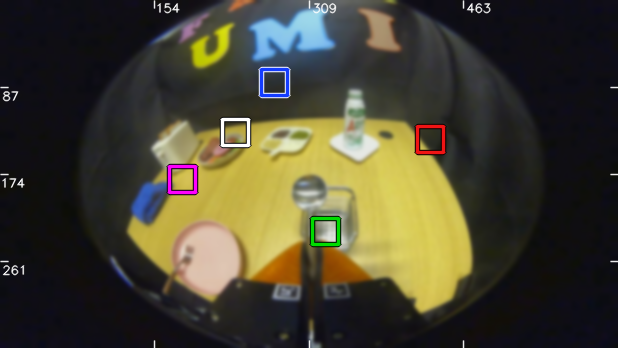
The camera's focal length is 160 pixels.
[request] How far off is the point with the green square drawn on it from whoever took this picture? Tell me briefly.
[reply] It's 27.3 cm away.
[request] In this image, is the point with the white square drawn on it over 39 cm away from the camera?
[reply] Yes
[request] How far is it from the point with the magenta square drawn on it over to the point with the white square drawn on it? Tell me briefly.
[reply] About 37.3 cm, straight-line.
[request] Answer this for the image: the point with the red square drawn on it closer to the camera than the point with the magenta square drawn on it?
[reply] No
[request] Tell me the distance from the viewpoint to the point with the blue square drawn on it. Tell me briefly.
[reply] I'd estimate 57.4 cm.
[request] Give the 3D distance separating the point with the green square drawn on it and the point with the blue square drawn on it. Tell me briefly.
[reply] Roughly 71.2 cm in a straight line.
